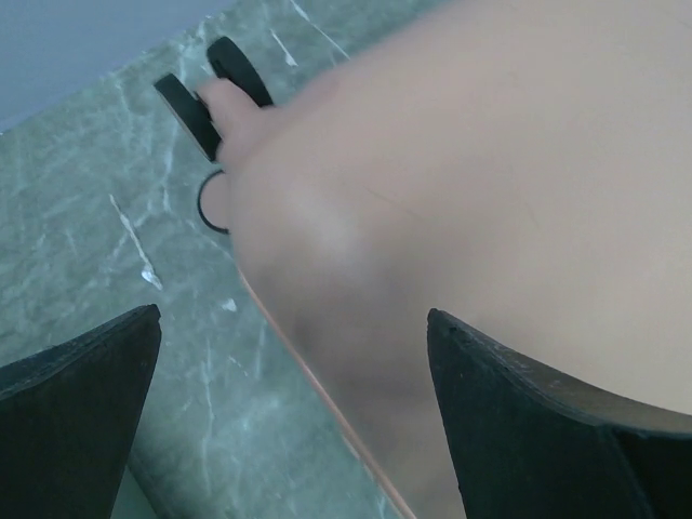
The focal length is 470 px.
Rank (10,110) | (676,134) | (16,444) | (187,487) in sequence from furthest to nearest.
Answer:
(10,110) → (187,487) → (676,134) → (16,444)

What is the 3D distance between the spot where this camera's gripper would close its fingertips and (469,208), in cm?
9.7

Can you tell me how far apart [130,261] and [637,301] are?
1.267 feet

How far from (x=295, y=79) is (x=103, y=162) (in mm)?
206

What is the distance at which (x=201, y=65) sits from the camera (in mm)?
461

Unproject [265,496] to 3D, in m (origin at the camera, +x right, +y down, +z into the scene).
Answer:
(-0.068, 0.200, 0.386)

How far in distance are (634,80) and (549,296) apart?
4.39 inches

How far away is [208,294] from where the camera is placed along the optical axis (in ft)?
1.364

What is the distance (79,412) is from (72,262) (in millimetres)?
376

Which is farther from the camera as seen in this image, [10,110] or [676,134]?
[10,110]

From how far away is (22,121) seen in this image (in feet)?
1.432

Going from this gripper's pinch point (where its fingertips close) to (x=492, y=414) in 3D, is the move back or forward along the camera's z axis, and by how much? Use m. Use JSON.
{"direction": "back", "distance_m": 0.049}

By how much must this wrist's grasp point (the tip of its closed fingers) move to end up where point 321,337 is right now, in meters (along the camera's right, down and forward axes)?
(0.006, 0.017, 0.064)

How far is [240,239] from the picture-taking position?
226mm

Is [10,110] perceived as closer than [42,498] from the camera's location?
No

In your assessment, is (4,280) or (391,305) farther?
(4,280)

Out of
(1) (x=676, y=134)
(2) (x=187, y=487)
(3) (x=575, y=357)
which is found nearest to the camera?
(3) (x=575, y=357)

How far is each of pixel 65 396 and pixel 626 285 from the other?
0.674 feet

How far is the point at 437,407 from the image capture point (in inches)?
7.69

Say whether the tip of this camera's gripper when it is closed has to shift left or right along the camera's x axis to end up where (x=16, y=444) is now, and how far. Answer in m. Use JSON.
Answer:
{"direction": "left", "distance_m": 0.038}

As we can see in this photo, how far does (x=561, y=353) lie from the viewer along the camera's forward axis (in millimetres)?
194

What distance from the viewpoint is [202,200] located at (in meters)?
0.430

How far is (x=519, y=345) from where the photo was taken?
0.193 m

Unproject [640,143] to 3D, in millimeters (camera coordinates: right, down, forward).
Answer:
(130, -51, 215)

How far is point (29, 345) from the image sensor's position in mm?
395

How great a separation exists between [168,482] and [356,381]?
27.0 centimetres

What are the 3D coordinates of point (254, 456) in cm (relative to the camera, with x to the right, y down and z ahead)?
(-7.8, 16.9, 39.1)
